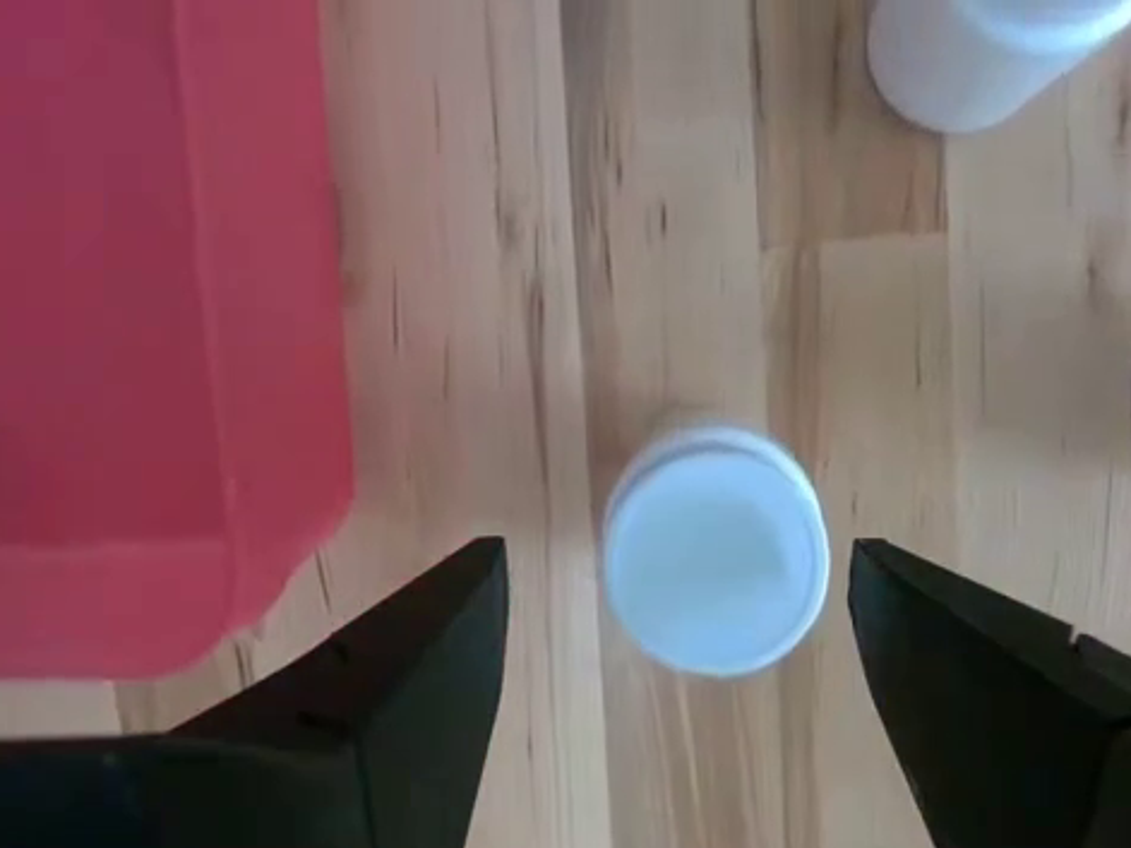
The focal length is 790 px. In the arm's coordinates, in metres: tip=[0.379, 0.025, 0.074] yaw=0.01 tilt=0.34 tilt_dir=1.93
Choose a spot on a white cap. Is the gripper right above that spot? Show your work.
White cap: pixel (716, 556)
Going straight down, the gripper lands at: (689, 549)
Error right in the image: about 0.004 m
Error up in the image: about -0.001 m
Image right, in the arm's axes = (cos(yaw), sin(yaw)) = (cos(0.01), sin(0.01)) = (1.000, 0.010)
Image up, in the arm's axes = (-sin(yaw), cos(yaw)) = (-0.010, 1.000)
Move = error right * image right + error up * image up = 0.004 * (1.000, 0.010) + (-0.001) * (-0.010, 1.000) = (0.004, -0.001) m
Goal = tip + move = (0.379, 0.025) + (0.004, -0.001) = (0.383, 0.024) m
Length of the move = sqrt(0.004^2 + (-0.001)^2) = 0.004 m
Lined up (within 0.02 m)? 0.004 < 0.02, so yes
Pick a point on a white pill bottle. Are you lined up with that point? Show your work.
White pill bottle: pixel (968, 56)
Going straight down, the gripper lands at: (689, 549)
Error right in the image: about 0.050 m
Error up in the image: about 0.086 m
Image right, in the arm's axes = (cos(yaw), sin(yaw)) = (cos(0.01), sin(0.01)) = (1.000, 0.010)
Image up, in the arm's axes = (-sin(yaw), cos(yaw)) = (-0.010, 1.000)
Move = error right * image right + error up * image up = 0.050 * (1.000, 0.010) + 0.086 * (-0.010, 1.000) = (0.049, 0.086) m
Goal = tip + move = (0.379, 0.025) + (0.049, 0.086) = (0.428, 0.111) m
Length of the move = sqrt(0.049^2 + 0.086^2) = 0.099 m
Lined up (within 0.02 m)? 0.099 >= 0.02, so no
